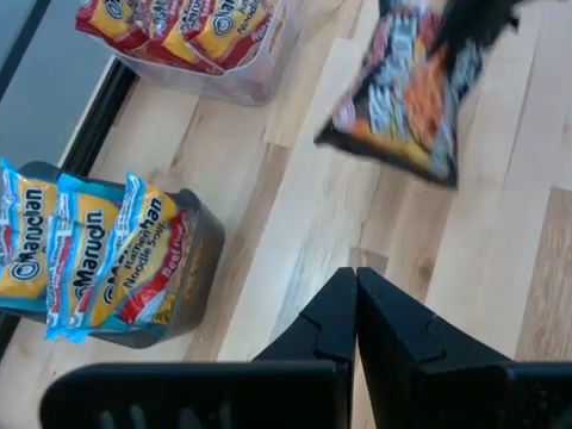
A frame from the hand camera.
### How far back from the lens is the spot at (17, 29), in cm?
about 172.7 cm

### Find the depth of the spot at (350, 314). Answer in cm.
about 7.5 cm

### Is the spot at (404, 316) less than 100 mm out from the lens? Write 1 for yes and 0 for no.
1

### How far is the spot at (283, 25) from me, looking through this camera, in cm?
about 41.7 cm

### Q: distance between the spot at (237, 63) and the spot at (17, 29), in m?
about 1.835 m

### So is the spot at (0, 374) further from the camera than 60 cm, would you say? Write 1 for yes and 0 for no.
0

